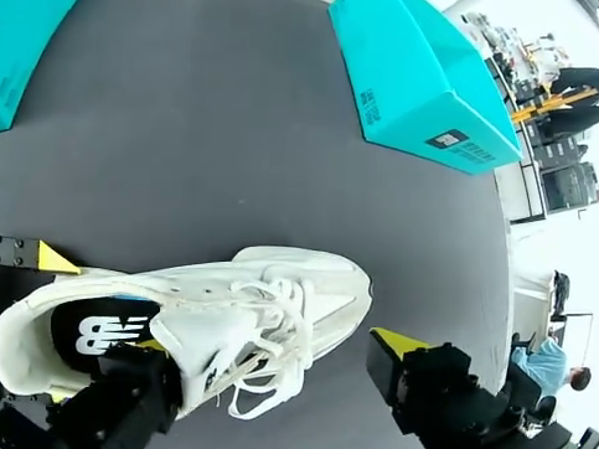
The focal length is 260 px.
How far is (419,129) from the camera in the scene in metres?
0.293

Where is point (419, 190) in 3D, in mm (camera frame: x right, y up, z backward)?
(186, 54, -371)

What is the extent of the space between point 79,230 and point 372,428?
413 millimetres

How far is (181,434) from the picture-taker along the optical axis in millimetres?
166

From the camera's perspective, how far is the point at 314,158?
28.2 centimetres

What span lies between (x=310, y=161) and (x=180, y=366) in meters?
0.241

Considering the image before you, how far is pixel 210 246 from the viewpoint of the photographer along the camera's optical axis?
21.5cm

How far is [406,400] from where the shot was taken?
0.235 feet

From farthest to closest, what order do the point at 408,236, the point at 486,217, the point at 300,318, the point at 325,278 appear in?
1. the point at 486,217
2. the point at 408,236
3. the point at 325,278
4. the point at 300,318

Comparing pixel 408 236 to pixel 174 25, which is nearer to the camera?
pixel 174 25

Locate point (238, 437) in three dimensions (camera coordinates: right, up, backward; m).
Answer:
(-0.058, -0.212, -0.191)

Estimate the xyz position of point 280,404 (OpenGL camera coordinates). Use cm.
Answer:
(-1.7, -18.2, -21.8)

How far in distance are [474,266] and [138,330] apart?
55.5 centimetres

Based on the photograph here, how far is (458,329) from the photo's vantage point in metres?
0.387

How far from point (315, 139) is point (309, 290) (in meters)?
0.186

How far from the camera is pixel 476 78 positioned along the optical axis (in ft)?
1.451

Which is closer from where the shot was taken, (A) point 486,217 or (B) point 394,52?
(B) point 394,52

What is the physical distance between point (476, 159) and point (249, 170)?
1.353ft

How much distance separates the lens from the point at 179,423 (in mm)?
168

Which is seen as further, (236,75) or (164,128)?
(236,75)

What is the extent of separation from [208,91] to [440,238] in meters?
0.391

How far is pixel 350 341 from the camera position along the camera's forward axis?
268 mm

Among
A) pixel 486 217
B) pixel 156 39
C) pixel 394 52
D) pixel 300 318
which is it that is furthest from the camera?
pixel 486 217
